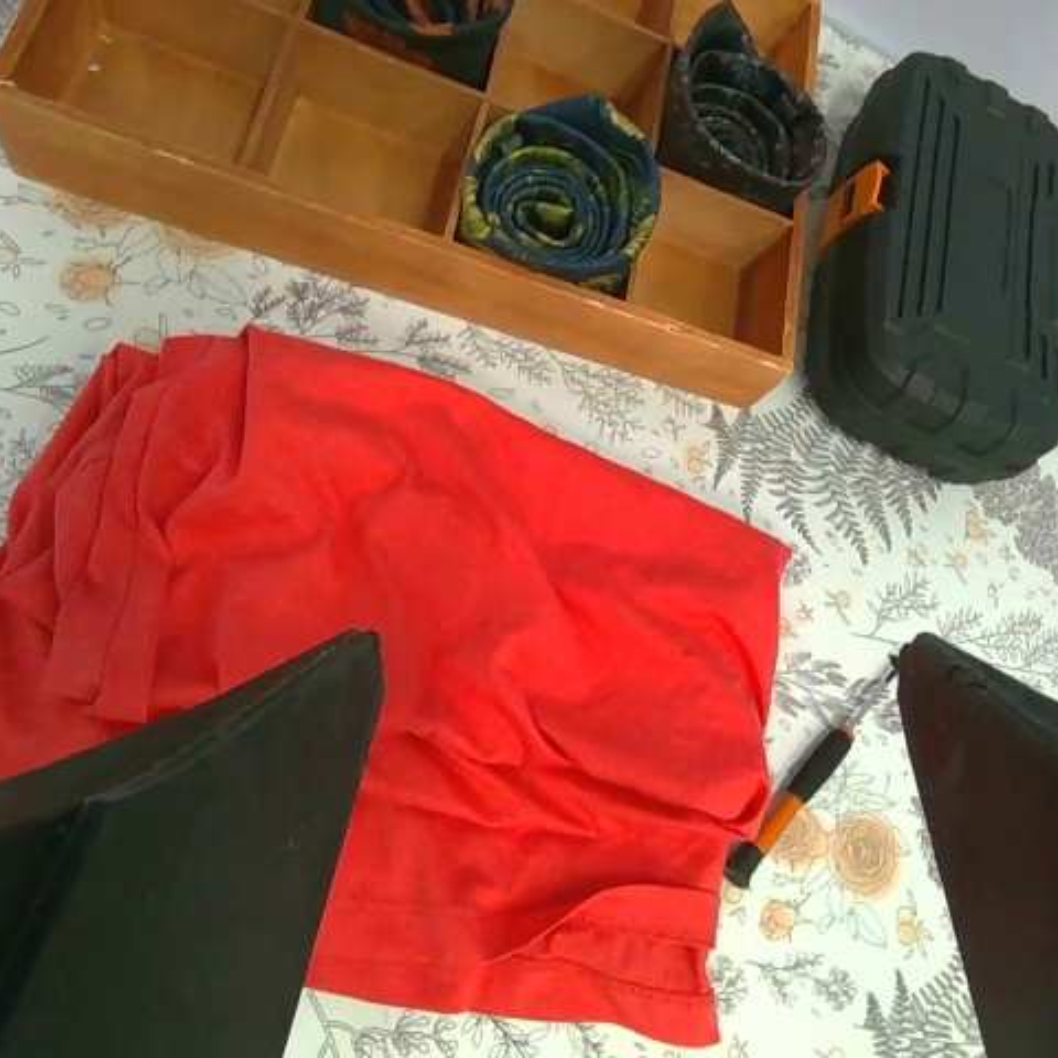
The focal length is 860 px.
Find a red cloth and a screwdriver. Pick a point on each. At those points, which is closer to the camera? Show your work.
Red cloth: at (258, 494), depth ~ 31.5 cm
Screwdriver: at (836, 743), depth ~ 41.6 cm
Depths: 31.5 < 41.6
Answer: red cloth
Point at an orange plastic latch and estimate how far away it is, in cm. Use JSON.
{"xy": [856, 199], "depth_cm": 47.3}
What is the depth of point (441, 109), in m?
0.397
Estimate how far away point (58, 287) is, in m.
0.344
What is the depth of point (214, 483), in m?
0.309
